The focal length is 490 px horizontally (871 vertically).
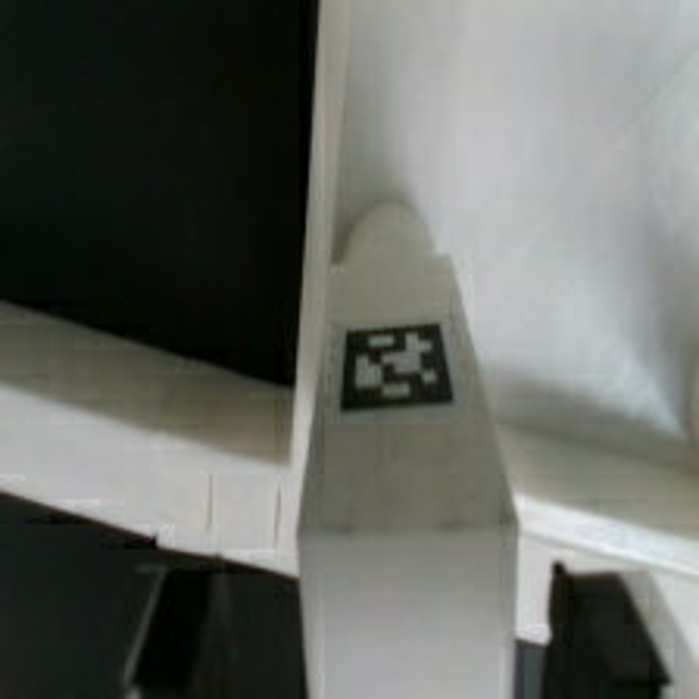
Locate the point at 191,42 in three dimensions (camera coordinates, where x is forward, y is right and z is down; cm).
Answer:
(14.3, -4.7, -4.9)

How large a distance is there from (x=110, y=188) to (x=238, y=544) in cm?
7.4

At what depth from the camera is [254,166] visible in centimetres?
15.0

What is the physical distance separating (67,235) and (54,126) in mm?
19

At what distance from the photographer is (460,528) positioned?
6.8 centimetres

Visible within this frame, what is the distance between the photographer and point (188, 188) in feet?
0.500

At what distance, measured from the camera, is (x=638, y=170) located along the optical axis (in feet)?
0.474

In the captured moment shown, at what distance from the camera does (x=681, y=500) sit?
0.154 meters

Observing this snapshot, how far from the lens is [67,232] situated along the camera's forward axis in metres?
0.157

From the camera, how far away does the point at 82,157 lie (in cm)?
15.2

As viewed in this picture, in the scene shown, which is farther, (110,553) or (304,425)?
(110,553)

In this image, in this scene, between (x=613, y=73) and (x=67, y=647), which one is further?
(x=67, y=647)

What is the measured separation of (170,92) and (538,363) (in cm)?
12.3

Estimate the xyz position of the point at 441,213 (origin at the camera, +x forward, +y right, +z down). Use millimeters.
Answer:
(149, 26, -22)

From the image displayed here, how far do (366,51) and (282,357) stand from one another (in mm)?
61

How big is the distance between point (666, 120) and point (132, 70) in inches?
6.10

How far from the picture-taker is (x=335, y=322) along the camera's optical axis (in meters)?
0.108

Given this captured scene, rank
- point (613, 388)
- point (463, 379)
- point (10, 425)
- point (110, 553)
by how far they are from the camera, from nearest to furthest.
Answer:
point (463, 379) → point (10, 425) → point (613, 388) → point (110, 553)

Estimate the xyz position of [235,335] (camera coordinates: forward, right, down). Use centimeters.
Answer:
(16.2, -3.9, -0.2)

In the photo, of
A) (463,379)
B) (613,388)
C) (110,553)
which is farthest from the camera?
(110,553)

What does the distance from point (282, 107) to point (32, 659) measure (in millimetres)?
159

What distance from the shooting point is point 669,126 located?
14.2 cm

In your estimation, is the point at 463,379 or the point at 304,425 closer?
the point at 463,379
